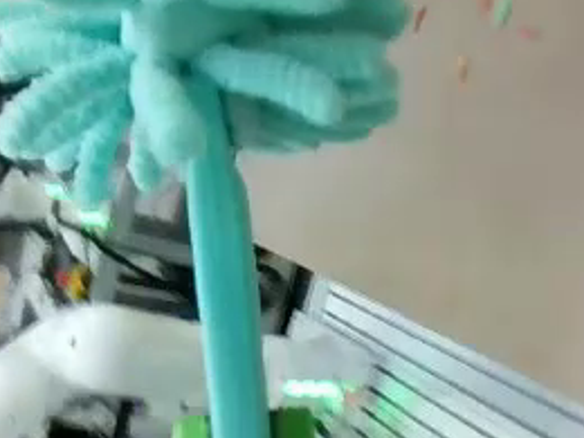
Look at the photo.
**Question:** Please tell me the depth of the surface at x=41, y=342 as seen from the camera.
**Answer:** 931 millimeters

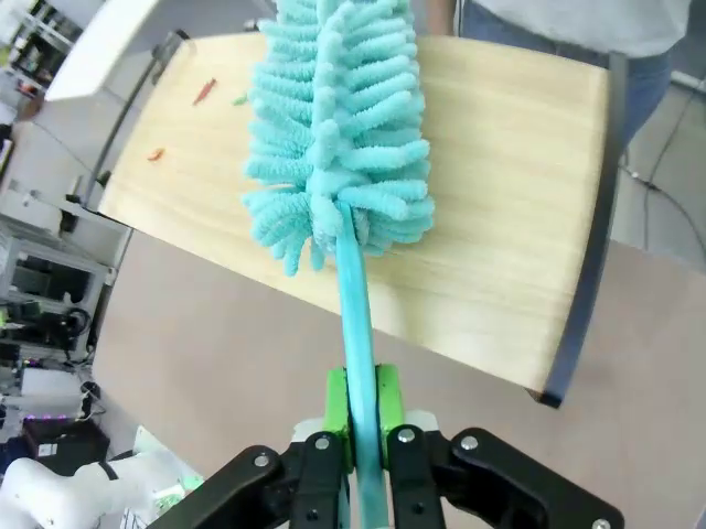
**Question:** Please tell me the depth of the surface at x=182, y=73 as seen from the camera.
**Answer:** 326 millimeters

